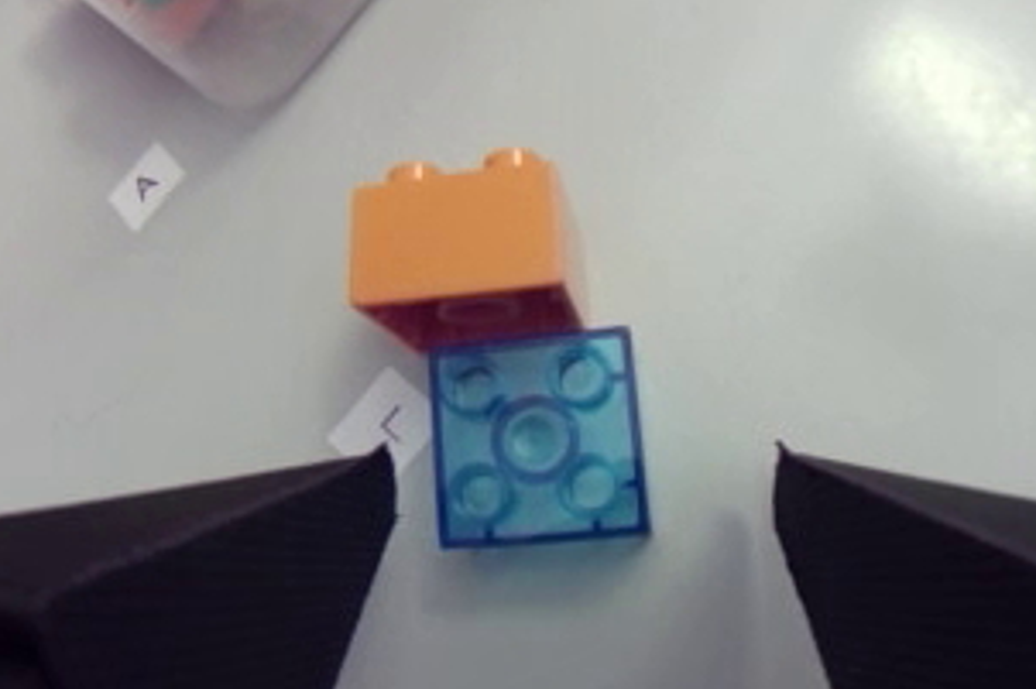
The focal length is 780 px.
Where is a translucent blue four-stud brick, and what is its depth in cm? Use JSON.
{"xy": [540, 440], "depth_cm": 11.2}
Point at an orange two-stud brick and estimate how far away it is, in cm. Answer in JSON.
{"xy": [461, 255], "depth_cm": 10.9}
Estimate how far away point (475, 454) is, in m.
0.112
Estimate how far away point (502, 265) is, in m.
0.108
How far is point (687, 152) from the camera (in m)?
0.144
